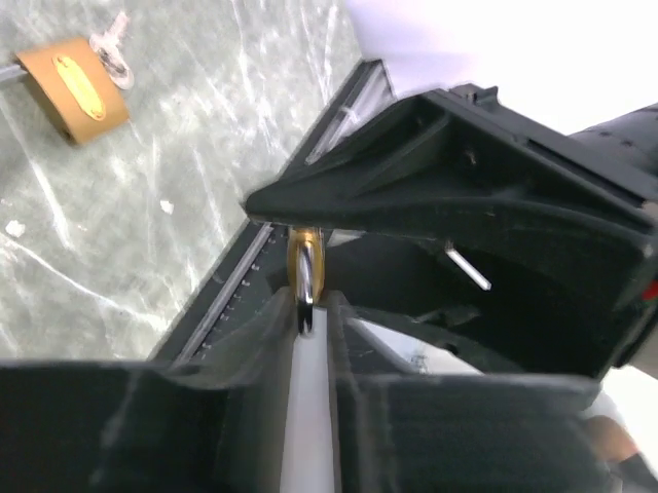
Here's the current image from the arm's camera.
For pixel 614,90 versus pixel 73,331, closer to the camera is pixel 73,331.
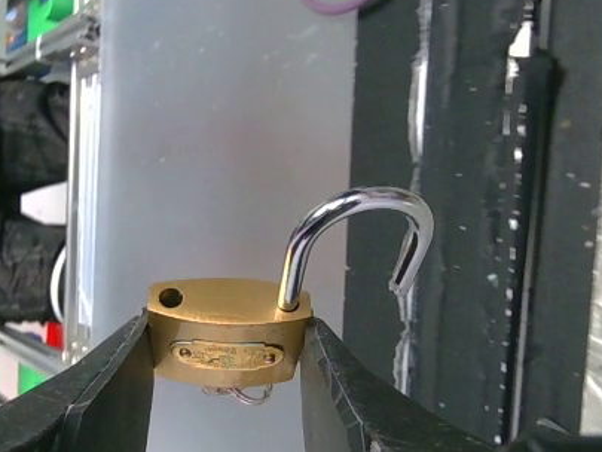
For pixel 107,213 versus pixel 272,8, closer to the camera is pixel 272,8.
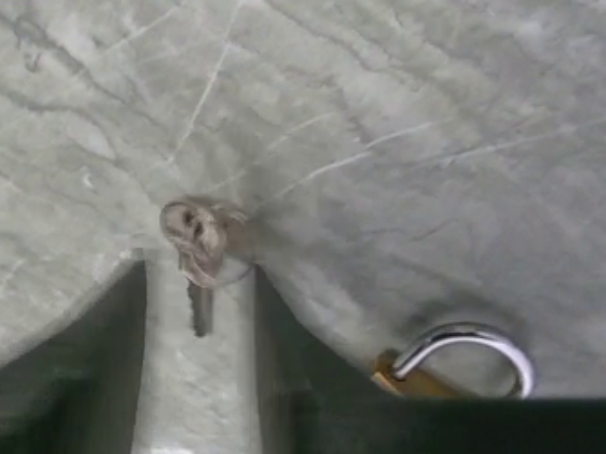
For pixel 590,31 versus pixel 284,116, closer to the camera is pixel 590,31.
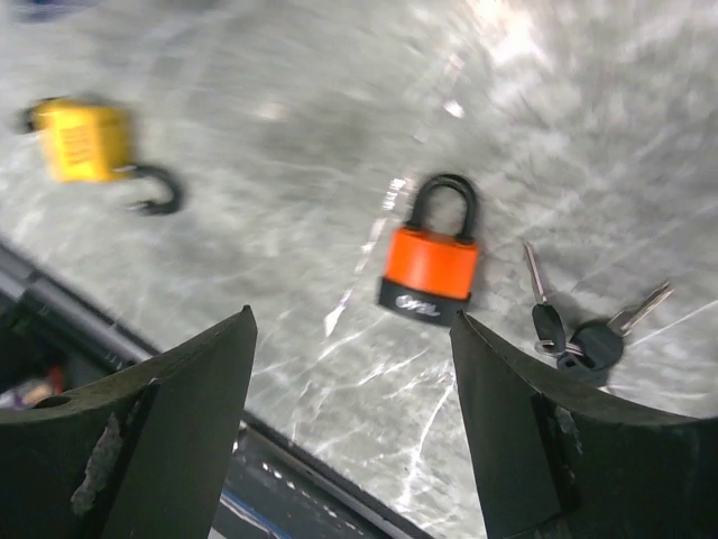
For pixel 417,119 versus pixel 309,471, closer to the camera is pixel 417,119.
